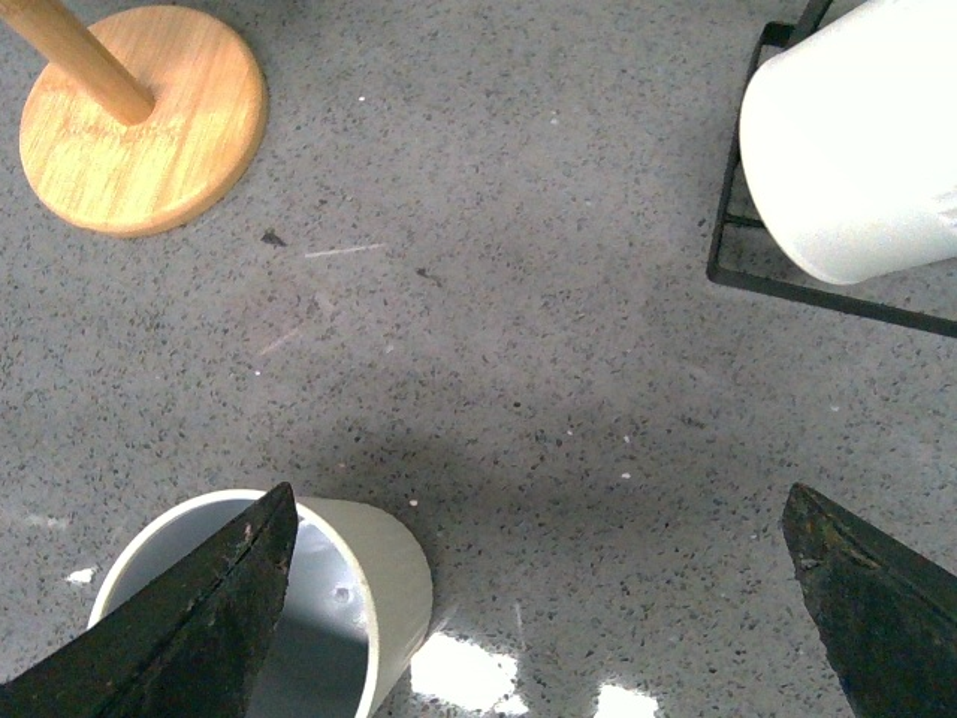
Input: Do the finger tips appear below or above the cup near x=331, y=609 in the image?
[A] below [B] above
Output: B
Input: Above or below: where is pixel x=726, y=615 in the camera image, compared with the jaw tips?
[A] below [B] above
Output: A
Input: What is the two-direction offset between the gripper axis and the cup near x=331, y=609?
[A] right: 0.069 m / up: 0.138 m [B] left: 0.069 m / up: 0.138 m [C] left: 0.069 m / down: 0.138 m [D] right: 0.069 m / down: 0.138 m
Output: C
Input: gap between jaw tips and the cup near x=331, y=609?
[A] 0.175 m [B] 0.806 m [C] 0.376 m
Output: A
